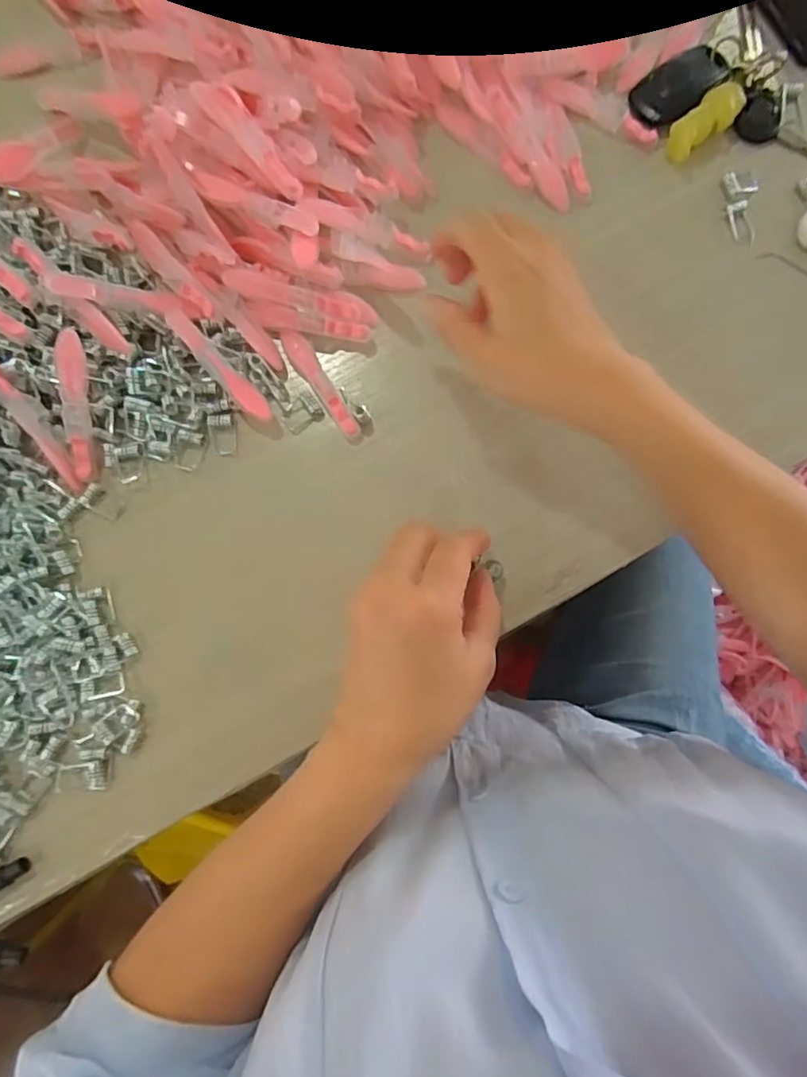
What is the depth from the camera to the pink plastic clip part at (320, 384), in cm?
33.9
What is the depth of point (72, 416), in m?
0.311
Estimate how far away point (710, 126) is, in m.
0.347
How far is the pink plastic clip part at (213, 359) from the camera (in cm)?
32.8
